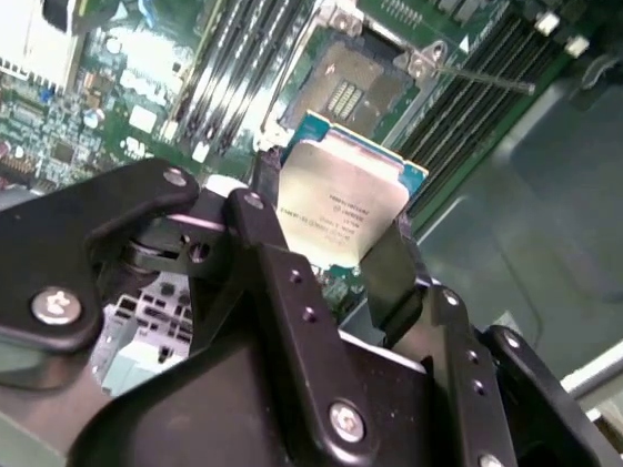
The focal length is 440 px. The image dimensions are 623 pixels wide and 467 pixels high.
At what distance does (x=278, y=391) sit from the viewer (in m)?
0.068

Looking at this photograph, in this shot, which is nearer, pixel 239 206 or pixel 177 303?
pixel 239 206

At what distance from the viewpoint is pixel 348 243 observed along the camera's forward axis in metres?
0.156

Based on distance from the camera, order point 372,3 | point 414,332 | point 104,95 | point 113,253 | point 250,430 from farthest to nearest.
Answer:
point 104,95 → point 372,3 → point 414,332 → point 113,253 → point 250,430

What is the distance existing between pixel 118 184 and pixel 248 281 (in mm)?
34

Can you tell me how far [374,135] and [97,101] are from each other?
0.521 ft

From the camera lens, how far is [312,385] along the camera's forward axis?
6.5 centimetres

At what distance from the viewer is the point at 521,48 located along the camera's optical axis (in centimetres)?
22.8

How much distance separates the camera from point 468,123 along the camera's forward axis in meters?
0.251

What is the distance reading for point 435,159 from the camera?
0.264 metres

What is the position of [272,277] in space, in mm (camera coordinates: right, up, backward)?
(-7, -8, -83)

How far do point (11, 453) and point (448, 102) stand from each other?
243 millimetres

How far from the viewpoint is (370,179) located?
14.3cm

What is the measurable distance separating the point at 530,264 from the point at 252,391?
0.174m

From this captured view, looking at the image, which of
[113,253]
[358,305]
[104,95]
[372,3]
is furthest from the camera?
[358,305]

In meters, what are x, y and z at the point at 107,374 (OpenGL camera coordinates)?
(-0.123, -0.085, -0.258)

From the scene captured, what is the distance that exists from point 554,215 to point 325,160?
4.97 inches

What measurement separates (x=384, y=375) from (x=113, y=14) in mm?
200

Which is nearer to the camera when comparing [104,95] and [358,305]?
[104,95]

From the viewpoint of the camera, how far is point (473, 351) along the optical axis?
0.099 metres

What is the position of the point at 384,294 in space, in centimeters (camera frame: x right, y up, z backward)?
(2.3, -1.9, -14.1)

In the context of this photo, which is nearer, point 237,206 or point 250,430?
point 250,430

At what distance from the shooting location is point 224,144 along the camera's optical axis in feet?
0.847
